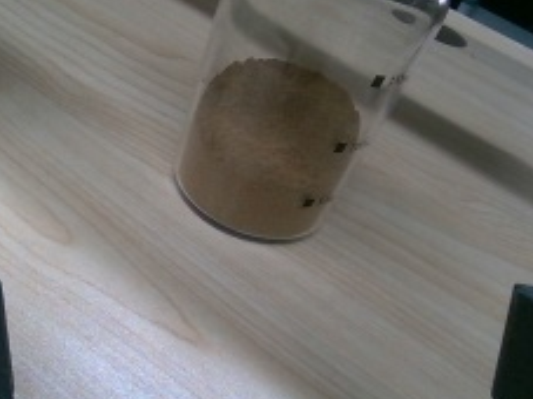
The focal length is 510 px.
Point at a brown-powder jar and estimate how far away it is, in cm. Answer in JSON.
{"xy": [282, 132], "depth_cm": 14.3}
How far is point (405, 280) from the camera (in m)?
0.180
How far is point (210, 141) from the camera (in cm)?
15.8
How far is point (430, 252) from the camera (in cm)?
19.5
